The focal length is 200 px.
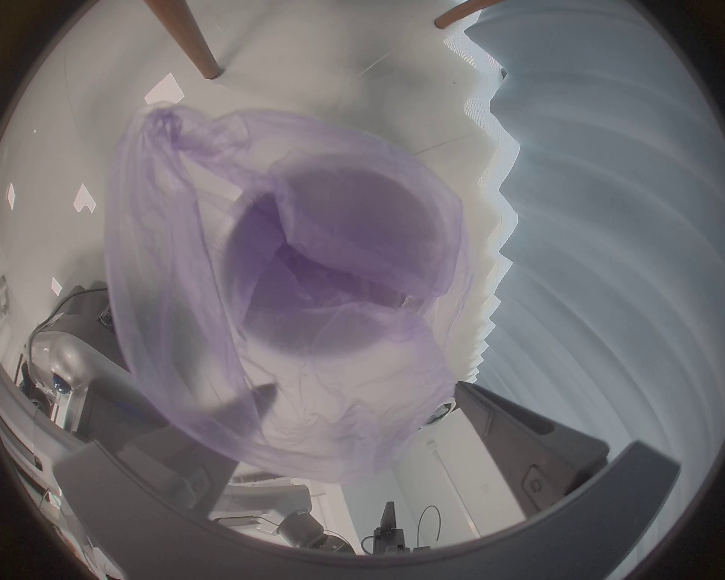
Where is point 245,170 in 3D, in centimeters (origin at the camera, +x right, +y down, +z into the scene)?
(-20.4, -20.8, 27.7)

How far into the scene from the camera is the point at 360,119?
0.280 metres

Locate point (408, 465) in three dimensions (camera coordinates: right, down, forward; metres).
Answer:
(0.442, 1.680, 1.470)

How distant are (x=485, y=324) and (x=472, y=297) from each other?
0.282 m

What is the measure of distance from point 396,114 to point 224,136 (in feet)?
1.009

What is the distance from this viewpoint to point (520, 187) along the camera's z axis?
15.13 inches

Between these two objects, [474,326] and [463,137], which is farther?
[474,326]

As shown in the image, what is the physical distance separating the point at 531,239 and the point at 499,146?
288 millimetres

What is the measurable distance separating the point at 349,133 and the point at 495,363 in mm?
1231

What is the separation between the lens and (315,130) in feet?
0.904

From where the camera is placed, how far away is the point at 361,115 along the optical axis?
0.903 feet

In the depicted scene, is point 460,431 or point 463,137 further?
point 460,431

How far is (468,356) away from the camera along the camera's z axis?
104.9 cm

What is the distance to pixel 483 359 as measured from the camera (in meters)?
1.090

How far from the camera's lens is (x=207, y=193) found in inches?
10.66

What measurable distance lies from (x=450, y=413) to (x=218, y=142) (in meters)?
2.347

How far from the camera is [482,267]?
645mm

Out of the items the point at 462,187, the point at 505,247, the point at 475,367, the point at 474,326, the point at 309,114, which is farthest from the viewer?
the point at 475,367

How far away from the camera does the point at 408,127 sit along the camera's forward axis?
12.10 inches

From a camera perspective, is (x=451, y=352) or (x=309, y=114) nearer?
(x=309, y=114)

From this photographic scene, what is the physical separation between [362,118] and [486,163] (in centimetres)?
33.7

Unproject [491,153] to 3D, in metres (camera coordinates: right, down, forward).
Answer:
(0.327, -0.349, 0.379)

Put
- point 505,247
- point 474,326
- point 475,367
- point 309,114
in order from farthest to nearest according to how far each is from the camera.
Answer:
point 475,367 > point 474,326 > point 505,247 > point 309,114
